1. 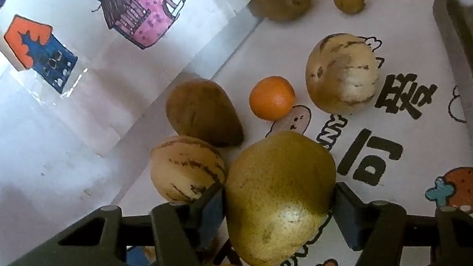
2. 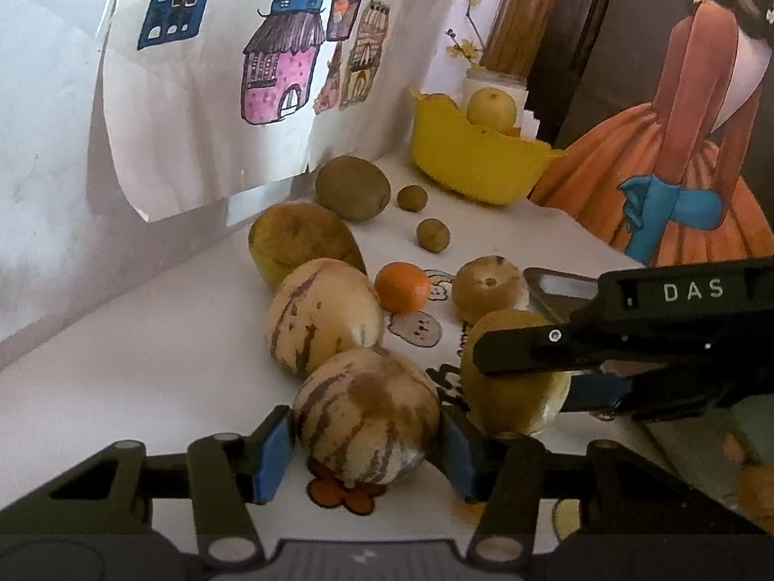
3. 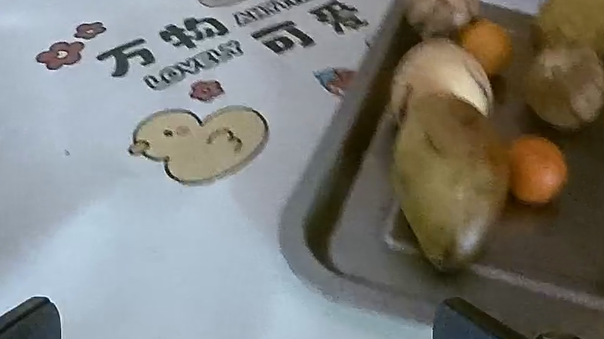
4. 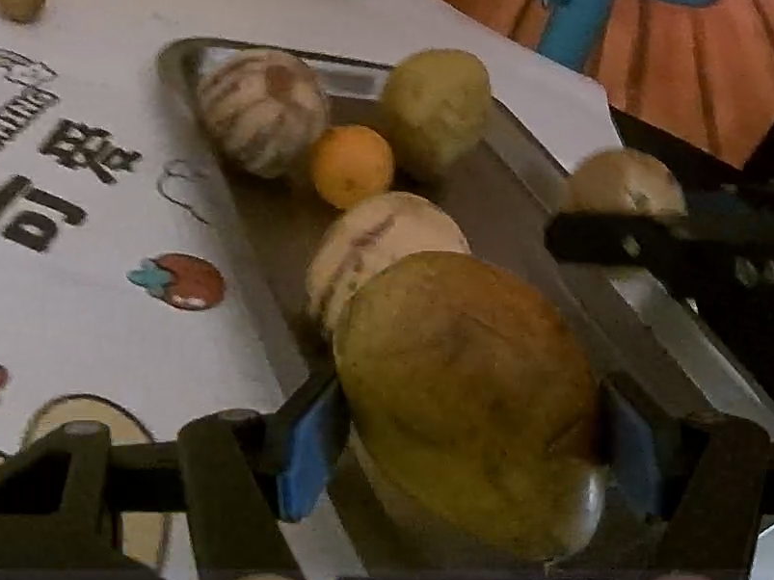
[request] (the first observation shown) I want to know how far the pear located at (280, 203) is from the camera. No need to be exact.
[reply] Approx. 12 cm
